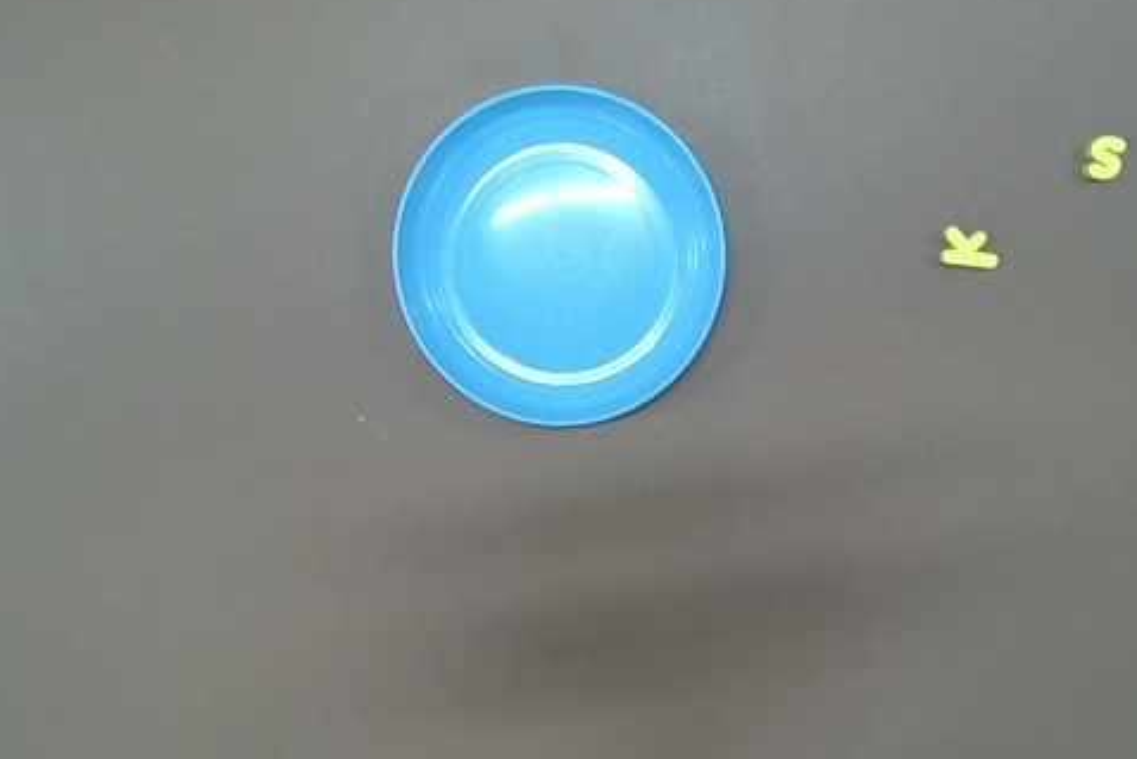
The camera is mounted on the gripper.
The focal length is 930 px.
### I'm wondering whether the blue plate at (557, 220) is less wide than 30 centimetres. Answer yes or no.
yes

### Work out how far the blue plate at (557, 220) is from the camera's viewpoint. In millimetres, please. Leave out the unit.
555

